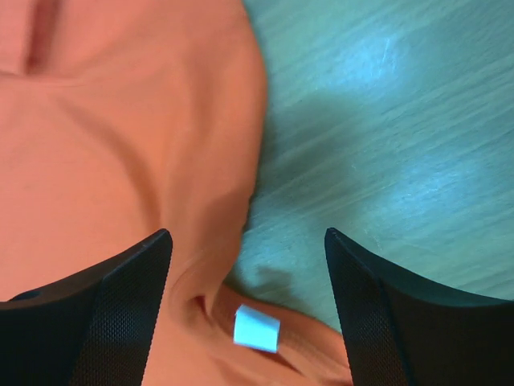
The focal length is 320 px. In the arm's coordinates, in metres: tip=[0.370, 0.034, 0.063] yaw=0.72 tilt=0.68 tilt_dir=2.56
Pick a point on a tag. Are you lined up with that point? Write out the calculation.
Tag: at (255, 330)
Where the gripper would land if lowered straight down: (265, 209)
Offset right in the picture ≈ -0.001 m
Offset up in the picture ≈ -0.065 m
Picture right, in the arm's axes = (cos(yaw), sin(yaw)) = (cos(0.72), sin(0.72)) = (0.752, 0.659)
Picture up, in the arm's axes = (-sin(yaw), cos(yaw)) = (-0.659, 0.752)
Move = offset right × picture right + offset up × picture up = -0.001 × (0.752, 0.659) + (-0.065) × (-0.659, 0.752) = (0.042, -0.050) m
Goal = tip + move = (0.370, 0.034) + (0.042, -0.050) = (0.412, -0.016) m
Length of the move = √(0.042² + (-0.050)²) = 0.065 m
Lined up (within 0.02 m)? 0.065 ≥ 0.02, so no
